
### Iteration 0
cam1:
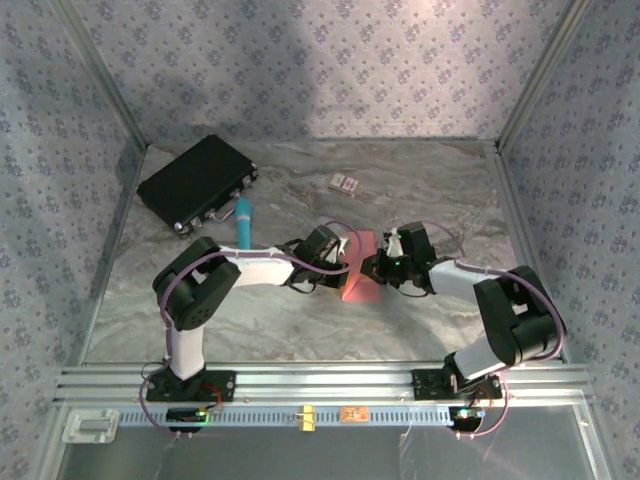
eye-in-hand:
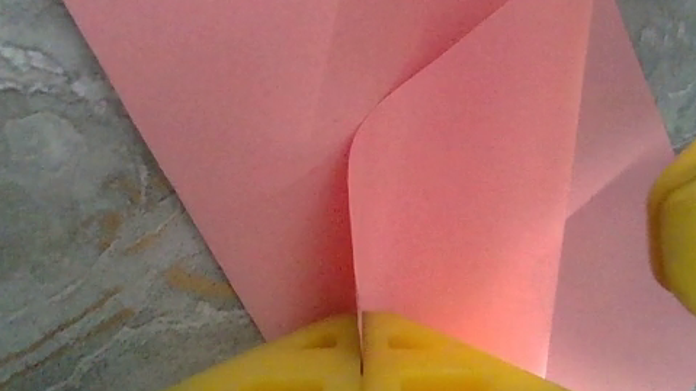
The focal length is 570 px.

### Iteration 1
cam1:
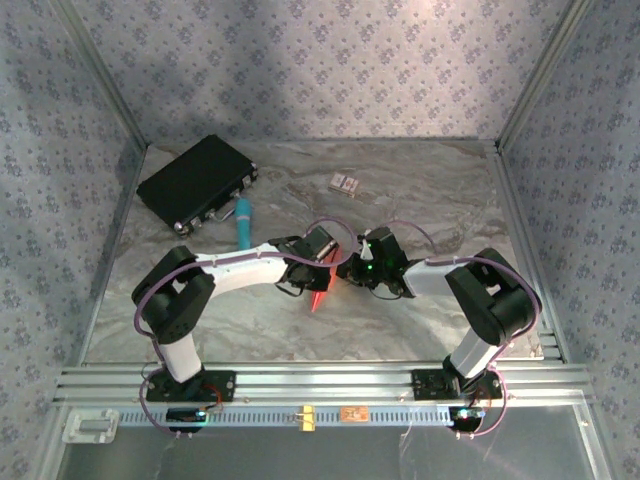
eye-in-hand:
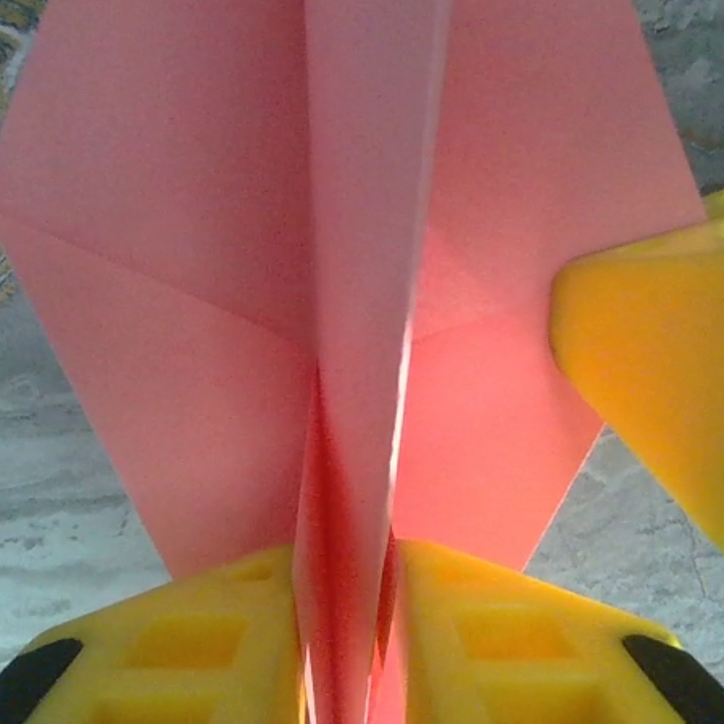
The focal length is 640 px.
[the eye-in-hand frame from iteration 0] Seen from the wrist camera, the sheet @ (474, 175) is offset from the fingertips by two centimetres to the right.
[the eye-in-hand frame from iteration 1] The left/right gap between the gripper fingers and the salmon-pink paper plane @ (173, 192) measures three centimetres to the left.
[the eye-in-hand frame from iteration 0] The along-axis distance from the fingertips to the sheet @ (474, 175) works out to two centimetres.
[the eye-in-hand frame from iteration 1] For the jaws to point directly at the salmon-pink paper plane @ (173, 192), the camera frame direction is up.
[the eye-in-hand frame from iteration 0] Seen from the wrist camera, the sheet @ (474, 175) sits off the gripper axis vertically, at two centimetres up.
